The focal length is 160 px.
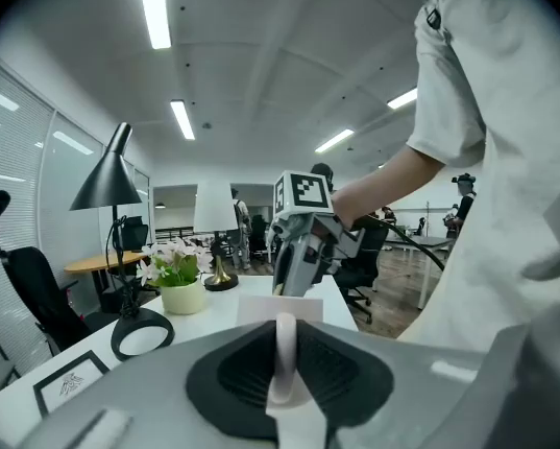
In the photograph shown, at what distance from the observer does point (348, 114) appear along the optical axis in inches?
114.92

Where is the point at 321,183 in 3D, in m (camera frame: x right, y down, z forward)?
(0.059, -0.060, 0.221)

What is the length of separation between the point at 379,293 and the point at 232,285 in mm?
2040

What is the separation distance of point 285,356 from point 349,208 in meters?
0.213

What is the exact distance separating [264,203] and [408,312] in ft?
13.201

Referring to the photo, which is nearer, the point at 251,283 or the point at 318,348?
the point at 318,348

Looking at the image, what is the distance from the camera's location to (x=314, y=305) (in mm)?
123

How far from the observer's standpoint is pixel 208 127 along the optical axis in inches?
98.70

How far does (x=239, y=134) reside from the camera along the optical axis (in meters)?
3.660

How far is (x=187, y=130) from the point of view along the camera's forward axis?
242.5 cm

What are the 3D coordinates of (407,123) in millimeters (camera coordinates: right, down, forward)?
(2780, -2322, 2661)

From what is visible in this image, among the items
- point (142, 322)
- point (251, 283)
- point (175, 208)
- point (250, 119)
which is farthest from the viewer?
point (175, 208)

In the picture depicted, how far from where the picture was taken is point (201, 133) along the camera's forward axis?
3.355 meters

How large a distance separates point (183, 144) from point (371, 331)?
485.6 cm

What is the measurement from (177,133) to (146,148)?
32.15 inches

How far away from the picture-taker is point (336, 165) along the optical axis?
437.2 cm

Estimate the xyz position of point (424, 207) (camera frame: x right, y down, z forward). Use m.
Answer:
(4.086, -0.598, 3.542)

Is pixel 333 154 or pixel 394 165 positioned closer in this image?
pixel 394 165

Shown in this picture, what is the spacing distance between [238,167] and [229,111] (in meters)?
1.320

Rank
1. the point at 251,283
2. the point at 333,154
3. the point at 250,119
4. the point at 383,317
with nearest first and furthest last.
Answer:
the point at 251,283, the point at 383,317, the point at 250,119, the point at 333,154

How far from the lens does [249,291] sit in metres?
0.482

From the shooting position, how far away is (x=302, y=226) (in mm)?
212

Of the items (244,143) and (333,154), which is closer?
(244,143)
